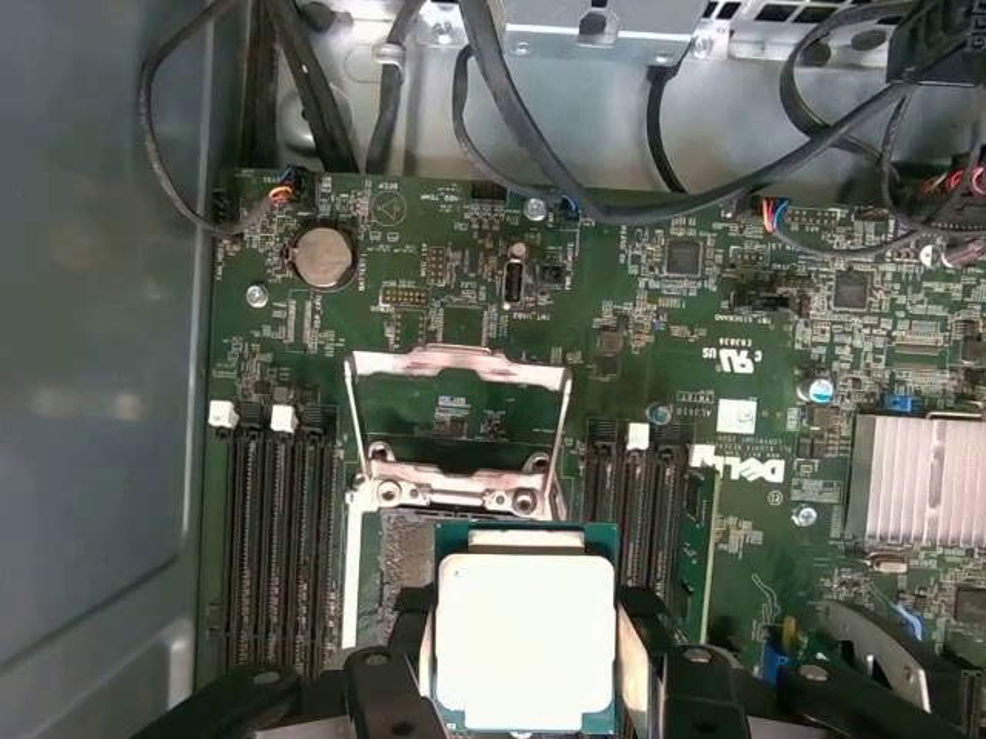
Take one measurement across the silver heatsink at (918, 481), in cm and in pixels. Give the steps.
Actual size ~ 4.2 cm
Edges: (916, 543), (922, 419)
Apparent size = sqrt((922 - 916)**2 + (543 - 419)**2) = 124 px
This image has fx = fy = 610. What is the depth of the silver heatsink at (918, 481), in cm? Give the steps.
Distance from the camera = focal length * actual size / apparent size = 610 * 4.2 / 124 = 20.7 cm
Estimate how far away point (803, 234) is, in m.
0.209
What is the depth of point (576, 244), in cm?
21.1
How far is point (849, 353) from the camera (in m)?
0.210
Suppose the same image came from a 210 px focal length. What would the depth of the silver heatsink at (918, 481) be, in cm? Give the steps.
Distance from the camera = focal length * actual size / apparent size = 210 * 4.2 / 124 = 7.1 cm
